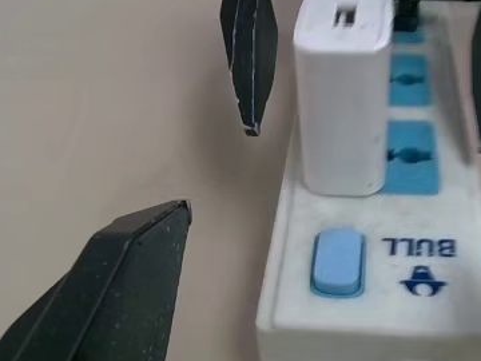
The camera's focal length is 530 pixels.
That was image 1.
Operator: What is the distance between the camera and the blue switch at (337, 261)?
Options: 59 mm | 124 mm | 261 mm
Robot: 124 mm
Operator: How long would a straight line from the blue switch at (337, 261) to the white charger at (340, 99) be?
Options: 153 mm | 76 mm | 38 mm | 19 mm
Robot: 38 mm
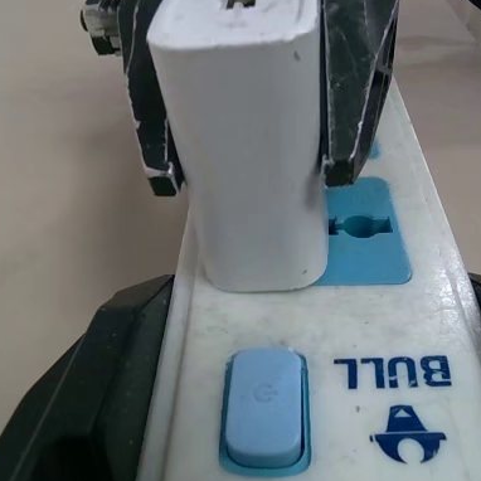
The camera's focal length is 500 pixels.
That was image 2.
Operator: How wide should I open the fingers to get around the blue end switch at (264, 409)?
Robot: 11 mm
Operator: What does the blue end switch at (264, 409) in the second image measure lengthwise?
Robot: 18 mm
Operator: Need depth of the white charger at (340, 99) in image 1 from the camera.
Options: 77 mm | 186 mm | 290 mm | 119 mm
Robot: 119 mm
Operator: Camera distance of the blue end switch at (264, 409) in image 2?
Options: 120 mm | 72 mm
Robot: 72 mm
